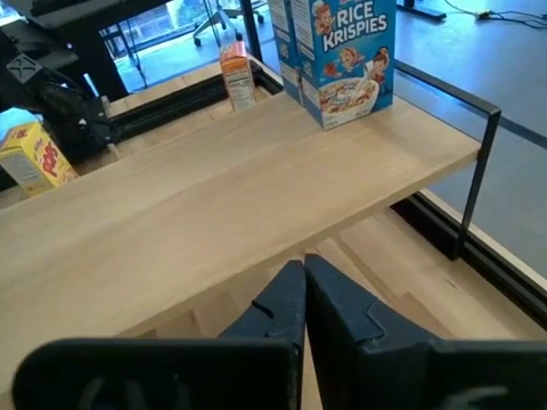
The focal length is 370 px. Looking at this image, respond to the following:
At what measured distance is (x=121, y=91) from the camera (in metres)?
1.021

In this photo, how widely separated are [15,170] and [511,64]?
2739 millimetres

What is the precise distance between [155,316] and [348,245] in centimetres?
25.5

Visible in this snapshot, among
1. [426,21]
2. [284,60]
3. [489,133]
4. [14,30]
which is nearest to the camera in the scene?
[489,133]

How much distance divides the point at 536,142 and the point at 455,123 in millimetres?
1839

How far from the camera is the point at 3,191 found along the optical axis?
63.8 centimetres

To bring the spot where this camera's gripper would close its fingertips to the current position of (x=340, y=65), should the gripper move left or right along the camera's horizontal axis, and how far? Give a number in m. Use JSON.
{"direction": "right", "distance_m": 0.046}

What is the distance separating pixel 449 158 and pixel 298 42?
0.160 meters

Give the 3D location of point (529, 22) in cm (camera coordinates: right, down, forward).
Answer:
(186.8, -133.8, 270.5)

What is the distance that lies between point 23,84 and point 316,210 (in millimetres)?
528

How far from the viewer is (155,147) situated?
380 millimetres

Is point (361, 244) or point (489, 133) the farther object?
point (361, 244)

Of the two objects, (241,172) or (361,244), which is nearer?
(241,172)

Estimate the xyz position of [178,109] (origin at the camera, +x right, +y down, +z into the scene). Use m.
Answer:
(-0.186, -0.185, 0.716)

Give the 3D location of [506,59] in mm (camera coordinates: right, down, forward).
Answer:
(1505, -940, 2392)

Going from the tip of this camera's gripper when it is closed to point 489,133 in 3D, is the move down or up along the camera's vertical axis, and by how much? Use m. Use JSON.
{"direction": "up", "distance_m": 0.073}

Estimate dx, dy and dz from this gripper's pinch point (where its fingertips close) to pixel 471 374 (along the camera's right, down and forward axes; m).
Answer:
(0.010, -0.002, -0.074)

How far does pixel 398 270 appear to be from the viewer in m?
0.397

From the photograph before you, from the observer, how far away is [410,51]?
2.709m

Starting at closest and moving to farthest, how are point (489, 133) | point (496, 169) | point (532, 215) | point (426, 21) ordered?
point (489, 133) < point (532, 215) < point (496, 169) < point (426, 21)

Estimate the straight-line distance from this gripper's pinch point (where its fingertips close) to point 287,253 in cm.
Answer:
15.1

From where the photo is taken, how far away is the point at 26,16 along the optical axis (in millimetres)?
963

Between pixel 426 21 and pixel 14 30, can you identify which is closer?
pixel 14 30

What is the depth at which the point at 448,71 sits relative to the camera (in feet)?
7.962

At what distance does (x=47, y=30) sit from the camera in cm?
91.5

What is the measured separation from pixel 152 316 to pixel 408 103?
29.1cm

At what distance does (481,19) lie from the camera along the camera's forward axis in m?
2.874
